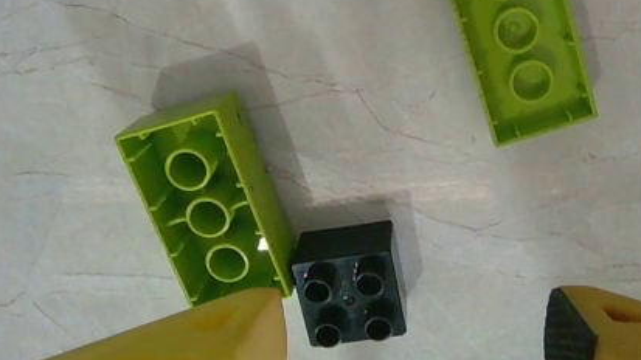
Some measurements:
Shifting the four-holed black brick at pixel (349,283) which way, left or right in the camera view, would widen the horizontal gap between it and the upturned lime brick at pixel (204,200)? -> right
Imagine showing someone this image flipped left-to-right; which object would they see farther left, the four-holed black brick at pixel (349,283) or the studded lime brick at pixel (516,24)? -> the studded lime brick
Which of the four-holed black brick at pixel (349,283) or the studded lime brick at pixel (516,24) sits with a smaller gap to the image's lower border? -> the four-holed black brick
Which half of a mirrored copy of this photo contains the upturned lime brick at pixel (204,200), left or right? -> right
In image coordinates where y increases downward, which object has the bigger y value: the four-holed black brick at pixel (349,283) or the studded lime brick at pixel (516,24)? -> the four-holed black brick
